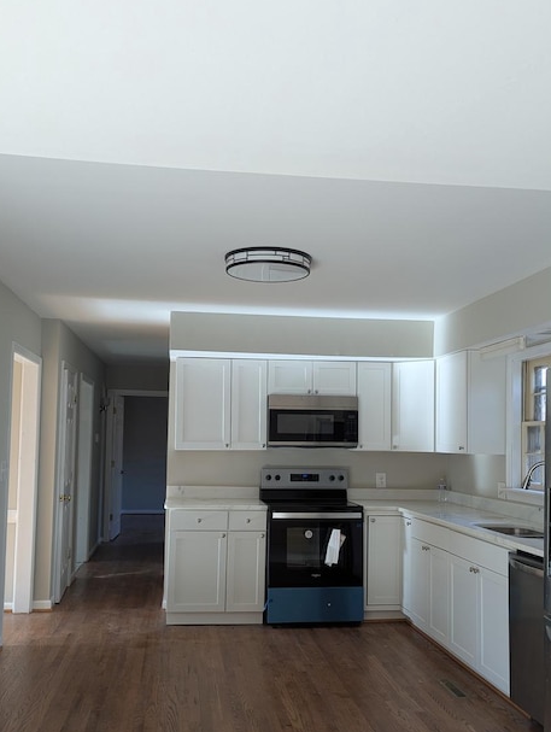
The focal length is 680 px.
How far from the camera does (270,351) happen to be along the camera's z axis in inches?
206

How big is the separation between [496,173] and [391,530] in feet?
11.5

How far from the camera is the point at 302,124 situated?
191cm

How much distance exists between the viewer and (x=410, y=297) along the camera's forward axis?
4.57m

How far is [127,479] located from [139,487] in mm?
261

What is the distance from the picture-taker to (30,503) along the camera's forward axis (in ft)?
17.0

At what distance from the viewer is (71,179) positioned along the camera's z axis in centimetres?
259

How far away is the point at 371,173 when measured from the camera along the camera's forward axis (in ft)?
7.33

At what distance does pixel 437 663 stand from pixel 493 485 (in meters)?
1.43

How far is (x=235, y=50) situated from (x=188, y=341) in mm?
3713

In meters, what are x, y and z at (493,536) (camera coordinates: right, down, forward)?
(1.19, 0.93, 3.66)

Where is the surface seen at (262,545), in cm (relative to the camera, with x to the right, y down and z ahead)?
(-10, 134, 497)

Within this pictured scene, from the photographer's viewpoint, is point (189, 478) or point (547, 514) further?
point (189, 478)

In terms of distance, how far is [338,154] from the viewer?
2.10 m

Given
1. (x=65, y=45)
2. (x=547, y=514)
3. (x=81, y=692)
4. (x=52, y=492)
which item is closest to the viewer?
(x=65, y=45)

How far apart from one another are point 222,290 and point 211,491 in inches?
75.6

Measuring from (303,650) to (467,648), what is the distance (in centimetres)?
106

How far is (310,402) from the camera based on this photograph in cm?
540

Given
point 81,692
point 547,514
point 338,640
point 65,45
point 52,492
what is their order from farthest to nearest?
point 52,492 > point 338,640 > point 81,692 > point 547,514 > point 65,45

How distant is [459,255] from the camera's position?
3.53 m

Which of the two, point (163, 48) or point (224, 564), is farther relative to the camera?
point (224, 564)

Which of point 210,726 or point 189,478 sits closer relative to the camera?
point 210,726

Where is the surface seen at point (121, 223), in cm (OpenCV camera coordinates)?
(-69, -63, 310)
